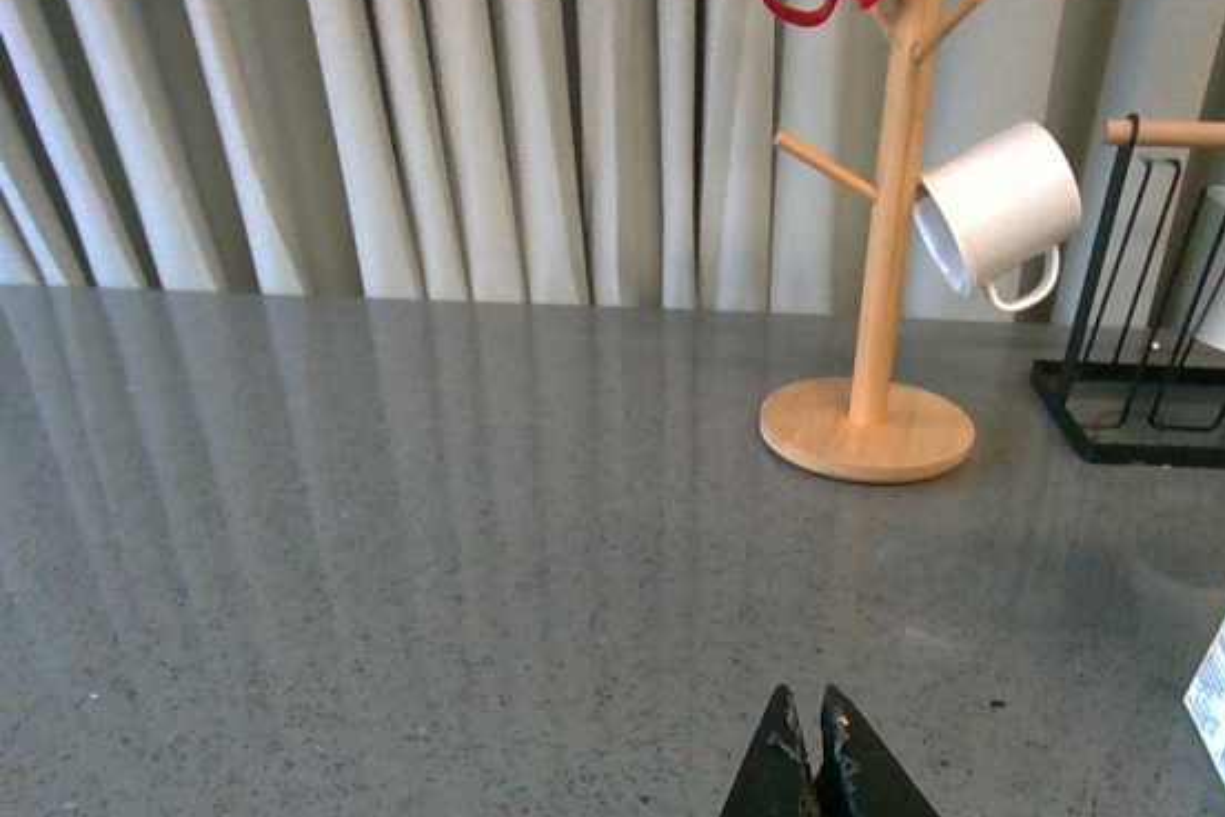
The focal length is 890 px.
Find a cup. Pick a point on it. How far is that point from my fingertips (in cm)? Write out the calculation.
Where the fingertips would meet: at (787, 699), depth ≈ 10.2 cm
Cup: at (999, 209), depth ≈ 43.1 cm
Ahead = object depth - fingertip depth = 43.1 - 10.2 = 32.9 cm
Right of the fingertips ≈ 13.3 cm
Down from the fingertips ≈ -16.9 cm
Total distance = √(ahead² + right² + down²) = √(32.9² + 13.3² + (-16.9)²) = 39.3 cm
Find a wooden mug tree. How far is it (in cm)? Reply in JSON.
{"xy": [866, 427], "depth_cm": 50.6}
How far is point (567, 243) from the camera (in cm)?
68.9
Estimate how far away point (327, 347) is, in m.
0.616
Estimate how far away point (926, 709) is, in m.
0.325
